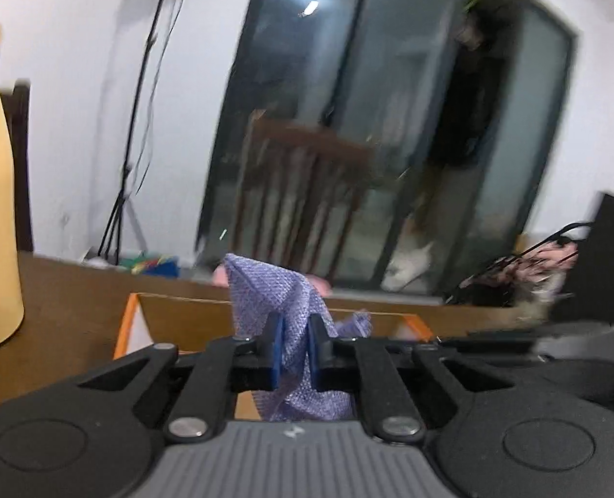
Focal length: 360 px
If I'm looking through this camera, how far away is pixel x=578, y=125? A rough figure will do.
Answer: Roughly 211 cm.
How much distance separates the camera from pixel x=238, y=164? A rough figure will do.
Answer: Depth: 186 cm.
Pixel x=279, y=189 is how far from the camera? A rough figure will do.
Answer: 118 cm, roughly.
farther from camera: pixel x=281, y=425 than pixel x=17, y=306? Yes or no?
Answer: no
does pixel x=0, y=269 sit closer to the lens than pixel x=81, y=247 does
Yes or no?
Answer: yes
